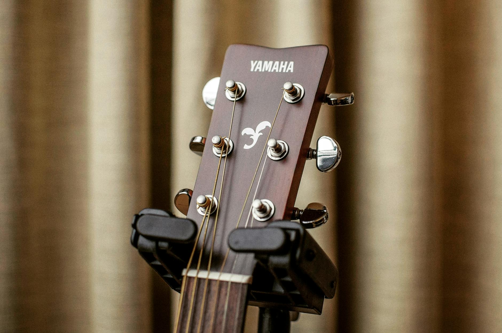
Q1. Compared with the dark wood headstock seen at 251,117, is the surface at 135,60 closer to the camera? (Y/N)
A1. N

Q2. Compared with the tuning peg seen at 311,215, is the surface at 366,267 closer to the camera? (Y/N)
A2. N

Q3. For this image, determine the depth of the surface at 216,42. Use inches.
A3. That's 19.7 in.

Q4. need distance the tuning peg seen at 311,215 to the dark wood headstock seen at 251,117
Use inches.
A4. About 3.2 in apart.

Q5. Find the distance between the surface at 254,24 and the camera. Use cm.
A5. The depth is 53.5 cm.

